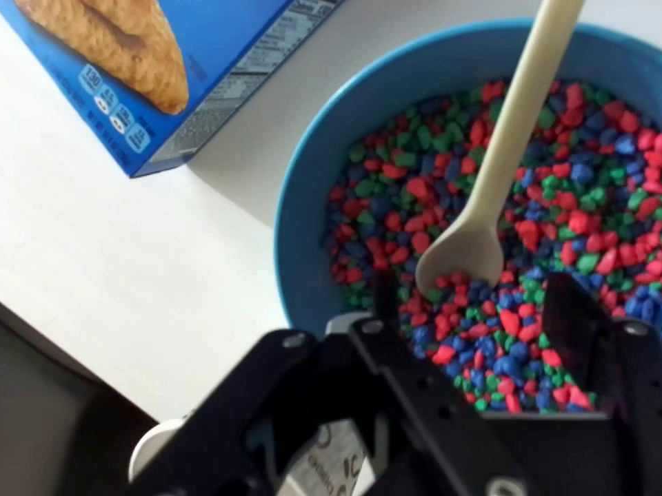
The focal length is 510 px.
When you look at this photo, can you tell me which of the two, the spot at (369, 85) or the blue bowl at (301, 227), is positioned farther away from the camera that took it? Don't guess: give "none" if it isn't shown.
the blue bowl at (301, 227)

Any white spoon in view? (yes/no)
yes

